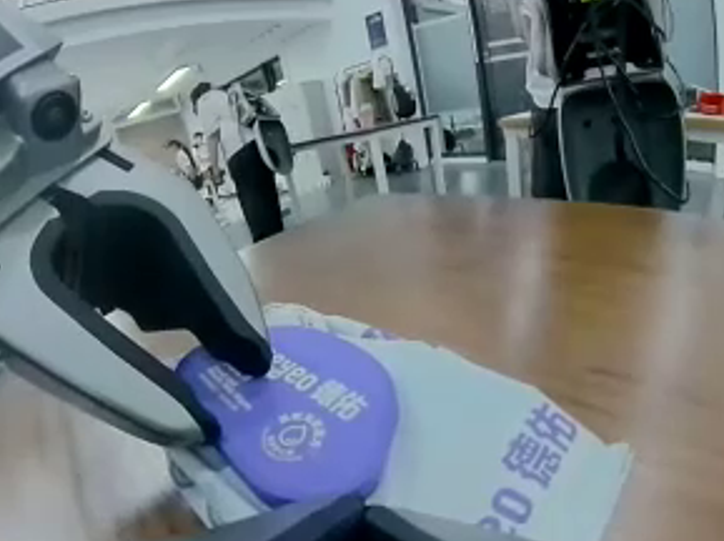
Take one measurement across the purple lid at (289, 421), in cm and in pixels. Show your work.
True size ≈ 6.5 cm
Edges: (216, 442), (395, 392)
Size in the image = √((395 - 216)² + (442 - 392)²) = 186 px
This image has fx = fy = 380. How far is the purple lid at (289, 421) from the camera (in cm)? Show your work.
Depth = focal length × true size / size in the image = 380 × 6.5 / 186 = 13.3 cm
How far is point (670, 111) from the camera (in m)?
0.664
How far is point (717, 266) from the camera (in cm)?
20.7
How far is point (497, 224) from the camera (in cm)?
35.8
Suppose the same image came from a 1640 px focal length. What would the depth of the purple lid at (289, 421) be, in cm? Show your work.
Depth = focal length × true size / size in the image = 1640 × 6.5 / 186 = 57.3 cm
